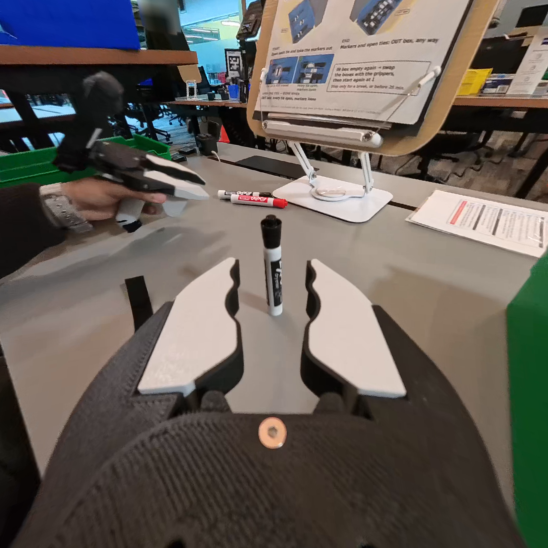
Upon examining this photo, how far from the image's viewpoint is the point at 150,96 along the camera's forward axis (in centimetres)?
90.1

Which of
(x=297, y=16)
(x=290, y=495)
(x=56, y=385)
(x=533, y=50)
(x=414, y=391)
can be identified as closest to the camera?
(x=290, y=495)

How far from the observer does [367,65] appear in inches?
12.13

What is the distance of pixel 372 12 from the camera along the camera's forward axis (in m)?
0.299

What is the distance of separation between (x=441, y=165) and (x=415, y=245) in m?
3.172

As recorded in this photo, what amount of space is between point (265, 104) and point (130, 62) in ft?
1.808

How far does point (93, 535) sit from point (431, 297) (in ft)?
1.073

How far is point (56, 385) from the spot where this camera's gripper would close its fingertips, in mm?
241

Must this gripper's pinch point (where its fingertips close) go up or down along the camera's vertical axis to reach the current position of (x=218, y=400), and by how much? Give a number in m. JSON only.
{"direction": "down", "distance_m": 0.040}

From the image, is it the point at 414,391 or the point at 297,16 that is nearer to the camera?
the point at 414,391

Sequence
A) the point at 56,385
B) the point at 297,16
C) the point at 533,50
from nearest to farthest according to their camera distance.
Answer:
the point at 56,385 → the point at 297,16 → the point at 533,50

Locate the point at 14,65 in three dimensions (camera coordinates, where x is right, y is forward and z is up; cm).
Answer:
(-59.6, 52.8, 47.9)

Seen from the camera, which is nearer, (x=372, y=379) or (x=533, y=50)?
(x=372, y=379)

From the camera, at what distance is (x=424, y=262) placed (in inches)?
12.94

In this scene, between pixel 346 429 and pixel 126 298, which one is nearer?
pixel 346 429

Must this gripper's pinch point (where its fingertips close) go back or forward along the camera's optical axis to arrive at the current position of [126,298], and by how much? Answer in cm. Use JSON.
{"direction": "forward", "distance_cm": 15.1}

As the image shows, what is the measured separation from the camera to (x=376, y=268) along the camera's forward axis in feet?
1.060

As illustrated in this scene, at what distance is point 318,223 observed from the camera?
423mm

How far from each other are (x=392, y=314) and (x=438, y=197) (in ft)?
1.210

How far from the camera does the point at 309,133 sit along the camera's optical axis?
0.362 metres

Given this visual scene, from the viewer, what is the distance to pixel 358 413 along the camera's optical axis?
66mm

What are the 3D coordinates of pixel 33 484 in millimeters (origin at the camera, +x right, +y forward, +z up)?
(-245, 234, -215)

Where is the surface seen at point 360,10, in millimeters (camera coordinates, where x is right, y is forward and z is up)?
(116, 307, 351)

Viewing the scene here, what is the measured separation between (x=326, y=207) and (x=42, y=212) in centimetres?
44.1

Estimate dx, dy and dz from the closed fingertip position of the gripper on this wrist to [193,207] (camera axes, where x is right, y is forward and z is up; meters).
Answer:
(-0.170, 0.343, 0.134)

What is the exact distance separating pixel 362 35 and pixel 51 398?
545 mm

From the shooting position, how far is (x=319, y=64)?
346 millimetres
